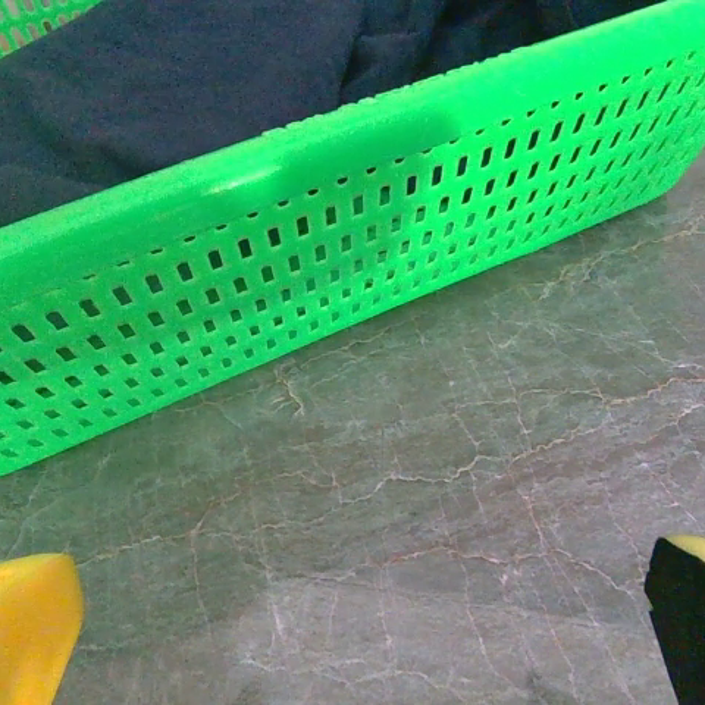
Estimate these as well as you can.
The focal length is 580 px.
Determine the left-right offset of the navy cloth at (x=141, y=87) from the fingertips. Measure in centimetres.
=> Probably 7.4 cm left.
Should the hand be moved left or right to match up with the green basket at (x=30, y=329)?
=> Left for the green basket at (x=30, y=329).
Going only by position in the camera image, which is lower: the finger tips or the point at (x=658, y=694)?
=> In the camera image, the point at (x=658, y=694) appears lower than the finger tips.
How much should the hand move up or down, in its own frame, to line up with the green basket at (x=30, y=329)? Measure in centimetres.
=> Go 2.2 cm up.
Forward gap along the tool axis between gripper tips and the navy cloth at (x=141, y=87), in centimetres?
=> 14.0 cm ahead.
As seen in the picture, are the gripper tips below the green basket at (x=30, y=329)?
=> Yes.
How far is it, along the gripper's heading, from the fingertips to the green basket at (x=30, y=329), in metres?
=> That'd be 0.044 m.
